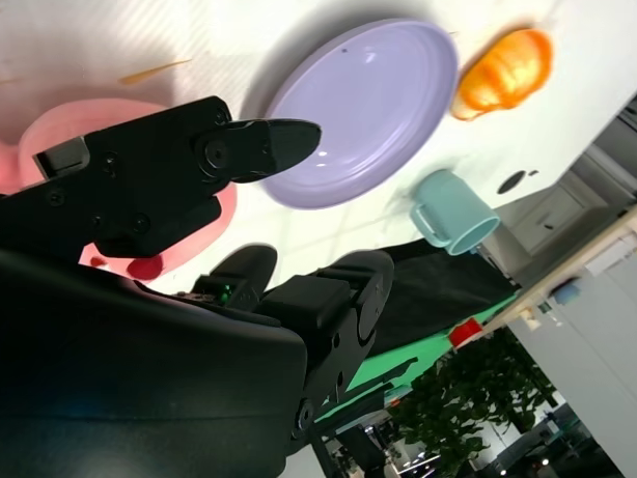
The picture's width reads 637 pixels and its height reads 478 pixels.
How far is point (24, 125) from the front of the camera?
0.769 feet

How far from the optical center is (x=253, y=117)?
0.318 metres

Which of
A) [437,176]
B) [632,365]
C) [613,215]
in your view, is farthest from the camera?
[632,365]

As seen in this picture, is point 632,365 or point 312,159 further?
point 632,365

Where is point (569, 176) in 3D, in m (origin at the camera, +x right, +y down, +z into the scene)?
(1.207, -0.300, 1.952)

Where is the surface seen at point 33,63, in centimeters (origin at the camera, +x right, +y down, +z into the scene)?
(-15.0, -9.2, 21.3)

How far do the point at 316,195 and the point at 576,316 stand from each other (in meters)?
2.364

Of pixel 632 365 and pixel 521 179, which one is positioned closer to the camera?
pixel 521 179

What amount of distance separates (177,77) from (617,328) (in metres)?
2.502

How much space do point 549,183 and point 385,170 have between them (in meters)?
0.560

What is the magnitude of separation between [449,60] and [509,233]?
81.02 inches

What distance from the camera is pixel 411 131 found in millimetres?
415

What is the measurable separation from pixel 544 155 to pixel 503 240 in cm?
164.7

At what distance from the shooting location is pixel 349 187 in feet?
1.425

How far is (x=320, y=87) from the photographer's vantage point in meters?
0.321

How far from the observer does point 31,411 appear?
49 millimetres

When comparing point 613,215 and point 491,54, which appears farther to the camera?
point 613,215

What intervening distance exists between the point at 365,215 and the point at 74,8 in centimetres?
39.9

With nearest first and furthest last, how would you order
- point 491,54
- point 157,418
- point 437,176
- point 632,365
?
point 157,418, point 491,54, point 437,176, point 632,365

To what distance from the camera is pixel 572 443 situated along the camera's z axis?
411.7 cm

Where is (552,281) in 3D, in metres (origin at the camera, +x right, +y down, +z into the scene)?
(1.168, 0.212, 2.025)

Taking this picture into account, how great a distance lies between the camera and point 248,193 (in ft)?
1.270

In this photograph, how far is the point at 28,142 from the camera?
212 millimetres
